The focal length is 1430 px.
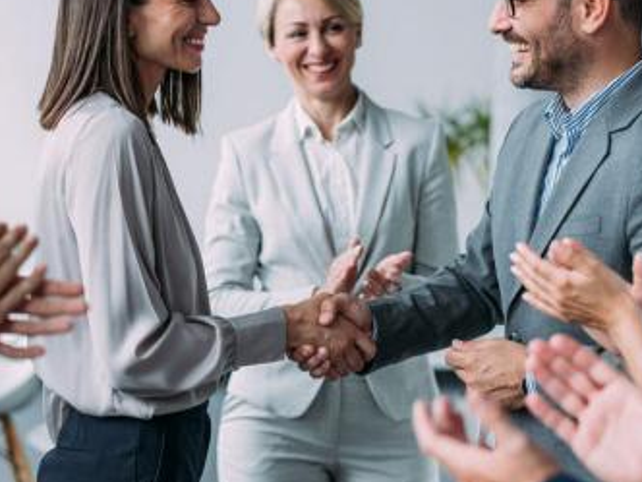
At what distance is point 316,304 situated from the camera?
286 cm

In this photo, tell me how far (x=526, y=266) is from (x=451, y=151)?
20.1ft

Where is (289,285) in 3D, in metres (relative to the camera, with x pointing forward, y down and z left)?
(3.50, 0.11, 0.08)

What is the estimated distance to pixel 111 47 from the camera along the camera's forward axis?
251 cm

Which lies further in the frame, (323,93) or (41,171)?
(323,93)

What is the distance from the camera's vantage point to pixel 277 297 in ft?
11.1

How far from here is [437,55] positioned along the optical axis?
26.9 feet

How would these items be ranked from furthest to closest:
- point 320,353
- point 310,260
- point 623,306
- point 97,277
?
point 310,260
point 320,353
point 97,277
point 623,306

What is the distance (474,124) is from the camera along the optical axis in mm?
8156

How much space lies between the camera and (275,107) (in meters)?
8.13

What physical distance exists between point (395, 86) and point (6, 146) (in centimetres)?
225

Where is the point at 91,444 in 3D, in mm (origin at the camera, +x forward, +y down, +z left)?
(2450, 350, 394)

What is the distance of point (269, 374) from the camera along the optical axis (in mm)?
3297

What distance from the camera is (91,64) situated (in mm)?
2486

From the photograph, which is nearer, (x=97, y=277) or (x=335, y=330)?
(x=97, y=277)

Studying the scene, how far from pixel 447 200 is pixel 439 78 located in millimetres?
4680

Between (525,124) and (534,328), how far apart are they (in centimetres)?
47

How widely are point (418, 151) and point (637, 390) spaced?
210 centimetres

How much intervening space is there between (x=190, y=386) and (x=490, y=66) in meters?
6.00

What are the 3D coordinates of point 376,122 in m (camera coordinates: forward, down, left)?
(3.66, -0.30, -0.14)

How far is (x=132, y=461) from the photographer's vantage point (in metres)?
2.43

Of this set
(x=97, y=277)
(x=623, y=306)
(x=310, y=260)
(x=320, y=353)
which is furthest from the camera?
(x=310, y=260)
